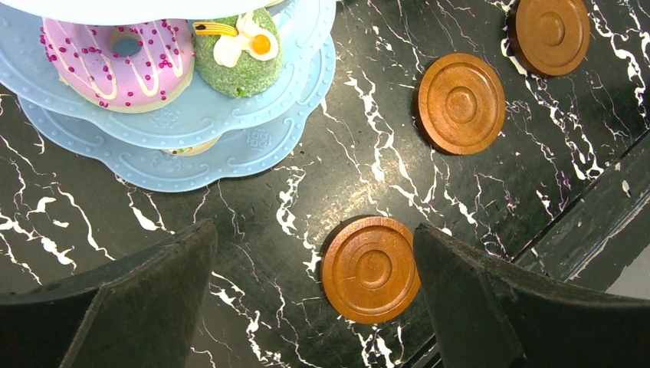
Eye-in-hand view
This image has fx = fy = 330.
the pink sprinkled donut depth: 16.4 cm
distance from fingertips to the brown saucer @ 369,276: 21.1 cm
the pink sprinkled donut left or right of hand: Left
the green cake left or right of hand: Left
forward fingertip travel left to the green cake: 9.0 cm
